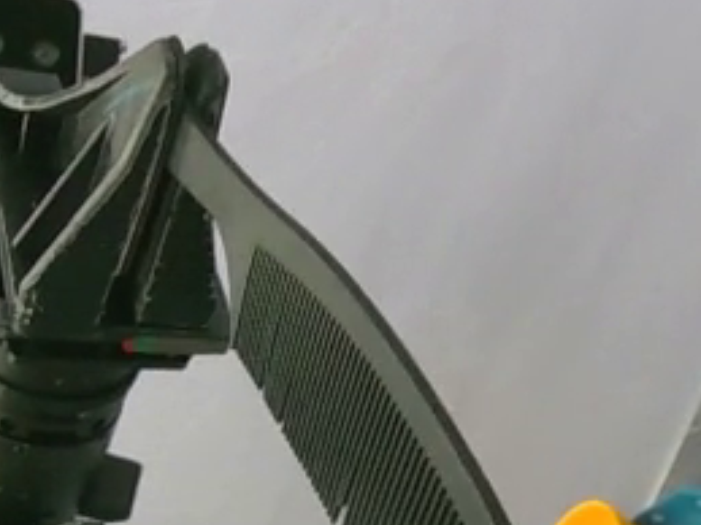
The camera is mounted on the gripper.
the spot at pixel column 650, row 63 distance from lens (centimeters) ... 84.3
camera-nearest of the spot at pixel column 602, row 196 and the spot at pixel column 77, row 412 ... spot at pixel column 77, row 412
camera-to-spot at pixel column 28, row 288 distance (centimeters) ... 27.5
